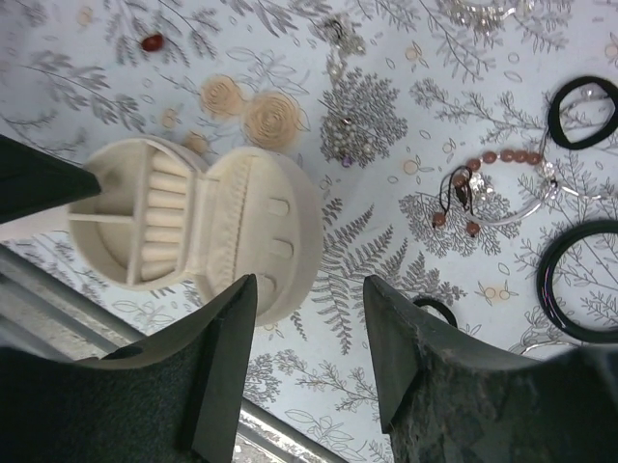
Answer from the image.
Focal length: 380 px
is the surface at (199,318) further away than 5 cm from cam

Yes

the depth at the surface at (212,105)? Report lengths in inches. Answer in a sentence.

The distance between the lens and the surface at (212,105) is 10.3 in.

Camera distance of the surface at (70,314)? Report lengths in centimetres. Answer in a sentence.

The depth of the surface at (70,314) is 28.8 cm.

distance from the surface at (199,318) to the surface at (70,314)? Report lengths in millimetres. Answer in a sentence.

The direct distance between the surface at (199,318) and the surface at (70,314) works out to 249 mm.

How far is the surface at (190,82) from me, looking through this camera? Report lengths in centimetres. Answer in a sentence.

The camera is separated from the surface at (190,82) by 26.3 cm.

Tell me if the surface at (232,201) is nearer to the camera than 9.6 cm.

No

